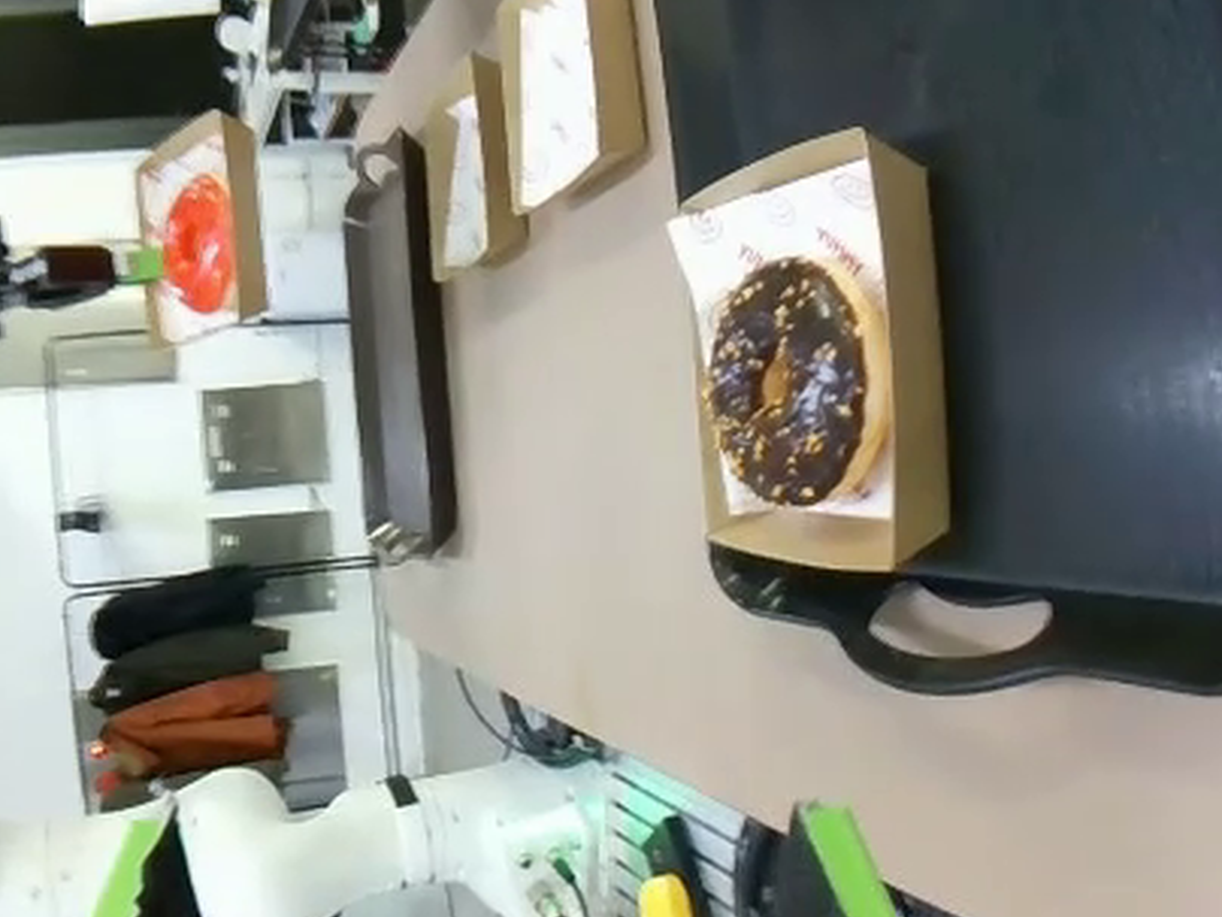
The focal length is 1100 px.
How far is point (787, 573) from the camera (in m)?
0.43
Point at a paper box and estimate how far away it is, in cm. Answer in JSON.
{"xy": [476, 225], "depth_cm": 78.5}
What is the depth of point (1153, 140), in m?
0.25
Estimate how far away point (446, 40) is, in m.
0.86
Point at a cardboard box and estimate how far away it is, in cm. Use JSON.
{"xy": [576, 119], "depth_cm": 60.1}
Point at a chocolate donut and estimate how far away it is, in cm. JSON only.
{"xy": [800, 382], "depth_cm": 38.0}
